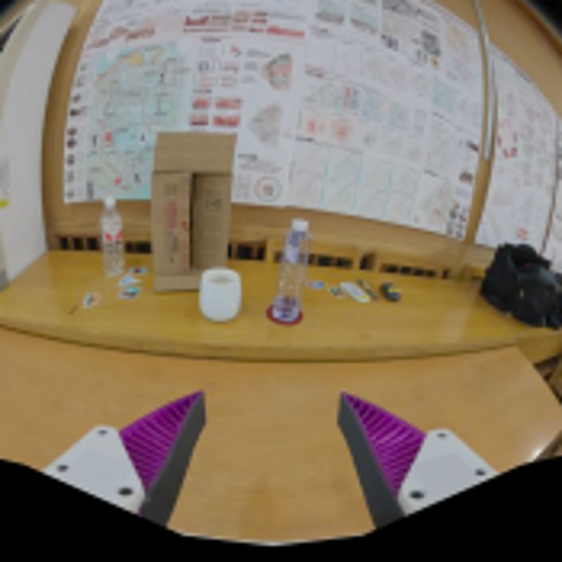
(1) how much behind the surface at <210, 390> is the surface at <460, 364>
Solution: 16.1 cm
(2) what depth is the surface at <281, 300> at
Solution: 63.1 cm
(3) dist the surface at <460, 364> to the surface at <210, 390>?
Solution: 67.5 cm
